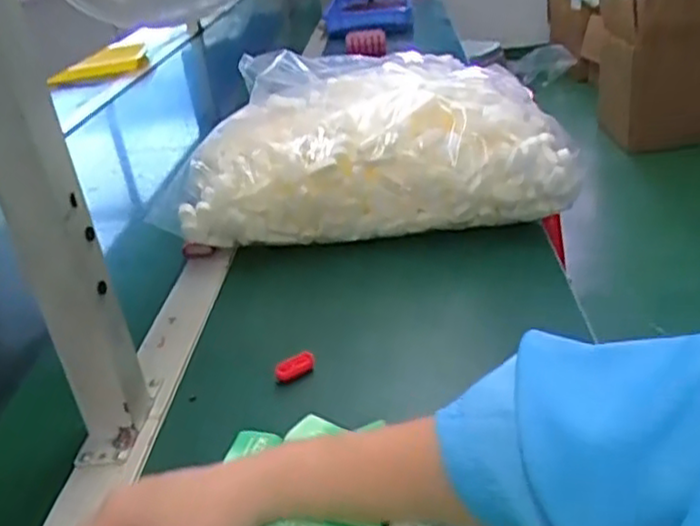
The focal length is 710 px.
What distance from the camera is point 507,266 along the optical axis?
0.816 m

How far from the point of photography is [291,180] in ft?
2.409

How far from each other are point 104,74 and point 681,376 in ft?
5.446

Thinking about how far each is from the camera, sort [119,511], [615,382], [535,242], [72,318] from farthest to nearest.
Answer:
[535,242] > [72,318] > [119,511] > [615,382]

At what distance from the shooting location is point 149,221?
736 millimetres

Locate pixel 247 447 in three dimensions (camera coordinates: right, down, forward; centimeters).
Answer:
(-7.2, 12.9, 49.6)

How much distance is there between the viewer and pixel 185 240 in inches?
30.33

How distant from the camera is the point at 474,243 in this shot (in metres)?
0.791

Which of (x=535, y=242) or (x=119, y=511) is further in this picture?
(x=535, y=242)

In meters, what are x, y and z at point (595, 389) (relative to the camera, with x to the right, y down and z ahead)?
(0.118, 0.060, 0.340)

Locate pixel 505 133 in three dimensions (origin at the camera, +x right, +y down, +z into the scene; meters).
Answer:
(0.157, -0.131, 0.715)

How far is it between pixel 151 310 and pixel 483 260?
385mm

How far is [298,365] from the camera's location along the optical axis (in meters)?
0.584

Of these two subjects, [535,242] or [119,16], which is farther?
[535,242]

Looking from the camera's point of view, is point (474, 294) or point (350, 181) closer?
point (350, 181)

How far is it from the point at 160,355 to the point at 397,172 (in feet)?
0.977

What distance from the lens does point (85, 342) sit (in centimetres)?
50.1

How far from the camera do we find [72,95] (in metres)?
1.531

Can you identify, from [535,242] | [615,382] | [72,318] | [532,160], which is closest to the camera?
[615,382]

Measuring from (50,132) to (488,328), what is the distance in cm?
56.7

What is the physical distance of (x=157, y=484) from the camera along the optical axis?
382mm

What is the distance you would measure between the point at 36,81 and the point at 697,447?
1.340ft

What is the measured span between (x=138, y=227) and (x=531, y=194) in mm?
411
